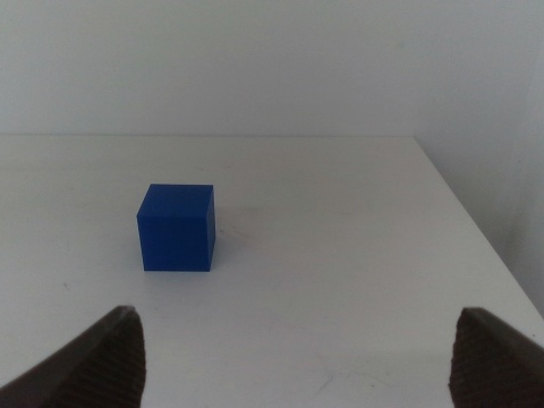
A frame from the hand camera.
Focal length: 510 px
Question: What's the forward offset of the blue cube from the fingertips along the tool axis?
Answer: 254 mm

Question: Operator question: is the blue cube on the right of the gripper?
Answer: no

